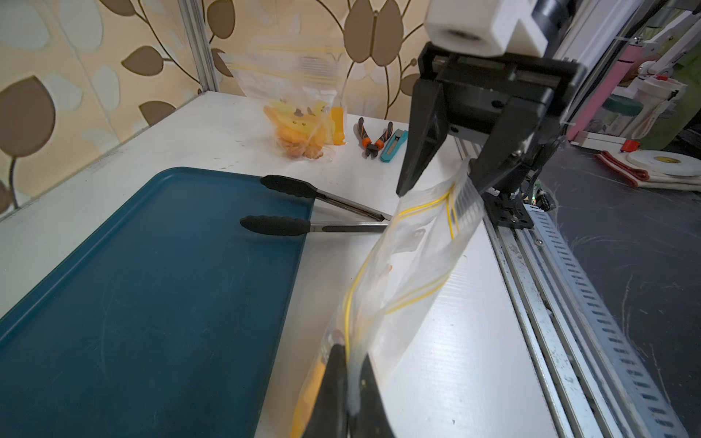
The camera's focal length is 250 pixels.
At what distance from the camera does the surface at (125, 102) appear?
Its depth is about 505 mm.

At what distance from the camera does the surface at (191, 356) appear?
Its depth is about 239 mm.

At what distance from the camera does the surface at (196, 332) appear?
Its depth is about 254 mm.

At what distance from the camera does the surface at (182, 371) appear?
Its depth is about 230 mm.

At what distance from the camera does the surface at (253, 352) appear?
Its depth is about 248 mm.

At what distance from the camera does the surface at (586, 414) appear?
Its depth is about 244 mm.

